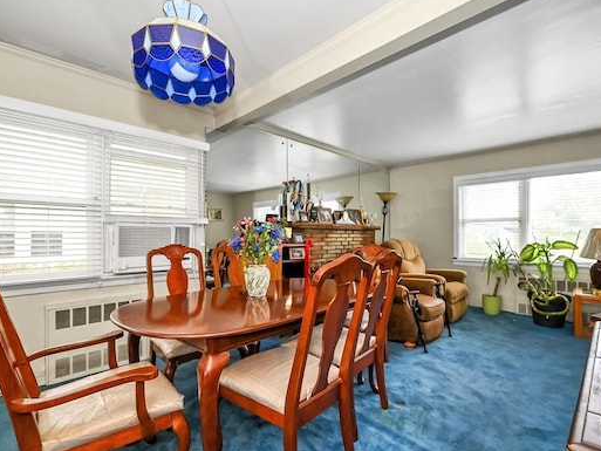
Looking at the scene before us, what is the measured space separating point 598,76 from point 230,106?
10.5ft

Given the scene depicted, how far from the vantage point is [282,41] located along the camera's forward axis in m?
2.13

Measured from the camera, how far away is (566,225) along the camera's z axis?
4.05m

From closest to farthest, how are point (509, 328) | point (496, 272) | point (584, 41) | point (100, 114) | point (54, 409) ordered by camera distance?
point (54, 409) < point (584, 41) < point (100, 114) < point (509, 328) < point (496, 272)

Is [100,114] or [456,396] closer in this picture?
[456,396]

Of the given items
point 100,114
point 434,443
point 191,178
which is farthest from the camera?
point 191,178

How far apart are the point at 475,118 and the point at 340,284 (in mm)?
3155

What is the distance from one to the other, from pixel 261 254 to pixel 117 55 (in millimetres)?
1899

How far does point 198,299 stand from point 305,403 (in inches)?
37.8

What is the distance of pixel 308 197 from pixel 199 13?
281 cm

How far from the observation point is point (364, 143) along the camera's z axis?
4.26 m

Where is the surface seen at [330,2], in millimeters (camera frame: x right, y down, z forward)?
(175, -1283, 1782)

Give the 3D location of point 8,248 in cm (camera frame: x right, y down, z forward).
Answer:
(-209, 17, 213)

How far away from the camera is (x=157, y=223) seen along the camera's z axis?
2836 mm

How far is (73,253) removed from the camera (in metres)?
2.39

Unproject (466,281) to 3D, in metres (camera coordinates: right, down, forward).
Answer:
(2.65, 0.90, 4.81)

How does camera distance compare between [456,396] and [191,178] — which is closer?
[456,396]

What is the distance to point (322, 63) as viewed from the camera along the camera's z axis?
7.18 ft

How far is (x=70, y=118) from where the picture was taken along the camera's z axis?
2354mm

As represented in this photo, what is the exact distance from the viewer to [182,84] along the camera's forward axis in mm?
1485

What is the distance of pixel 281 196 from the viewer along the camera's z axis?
395 centimetres

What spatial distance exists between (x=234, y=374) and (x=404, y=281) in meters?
2.66

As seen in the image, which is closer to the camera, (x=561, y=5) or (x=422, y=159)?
(x=561, y=5)
